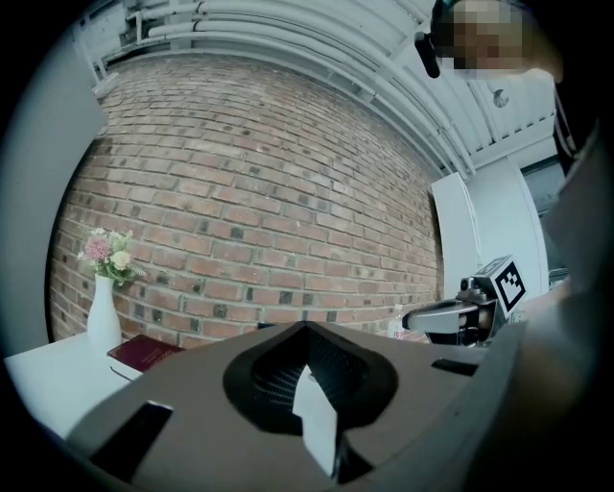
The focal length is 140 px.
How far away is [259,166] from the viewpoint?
0.49 metres

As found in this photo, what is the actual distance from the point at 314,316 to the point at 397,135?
5.603ft

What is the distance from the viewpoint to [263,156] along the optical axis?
500 mm

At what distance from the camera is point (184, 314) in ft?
1.05

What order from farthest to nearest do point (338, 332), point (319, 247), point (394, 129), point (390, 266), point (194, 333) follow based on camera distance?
point (394, 129) > point (390, 266) > point (319, 247) > point (194, 333) > point (338, 332)

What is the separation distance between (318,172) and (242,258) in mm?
460

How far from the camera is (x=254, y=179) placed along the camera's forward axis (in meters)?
0.47

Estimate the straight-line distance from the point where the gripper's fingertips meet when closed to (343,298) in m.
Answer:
0.47

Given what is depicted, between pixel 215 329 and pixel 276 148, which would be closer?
pixel 215 329

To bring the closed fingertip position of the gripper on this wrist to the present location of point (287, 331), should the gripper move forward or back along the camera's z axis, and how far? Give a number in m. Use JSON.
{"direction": "back", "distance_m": 0.018}

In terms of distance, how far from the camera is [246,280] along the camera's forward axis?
410 millimetres

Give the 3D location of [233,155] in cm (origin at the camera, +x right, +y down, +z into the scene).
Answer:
(-27.1, -33.1, 45.4)

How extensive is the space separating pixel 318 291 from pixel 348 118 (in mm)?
1099

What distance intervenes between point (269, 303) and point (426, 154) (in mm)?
2320

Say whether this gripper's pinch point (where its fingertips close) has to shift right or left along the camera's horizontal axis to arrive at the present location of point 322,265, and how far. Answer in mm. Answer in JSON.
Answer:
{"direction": "right", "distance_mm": 50}

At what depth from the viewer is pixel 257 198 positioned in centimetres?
46.5

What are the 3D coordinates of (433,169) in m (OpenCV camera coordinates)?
(1.587, -0.938, 1.352)

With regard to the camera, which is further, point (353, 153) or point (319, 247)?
point (353, 153)

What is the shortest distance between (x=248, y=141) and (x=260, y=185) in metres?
0.22

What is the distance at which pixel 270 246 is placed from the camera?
45.7 cm

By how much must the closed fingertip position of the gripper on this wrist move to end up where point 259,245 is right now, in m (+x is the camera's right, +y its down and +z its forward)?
(-0.158, -0.049, 0.335)

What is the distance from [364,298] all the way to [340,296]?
12.7 centimetres

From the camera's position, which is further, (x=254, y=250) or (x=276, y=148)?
(x=276, y=148)

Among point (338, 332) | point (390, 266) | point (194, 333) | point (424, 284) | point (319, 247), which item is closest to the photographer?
point (338, 332)

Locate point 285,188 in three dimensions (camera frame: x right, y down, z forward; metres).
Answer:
(-0.079, -0.205, 0.512)

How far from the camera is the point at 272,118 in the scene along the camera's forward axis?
0.55 meters

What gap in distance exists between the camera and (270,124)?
1.761ft
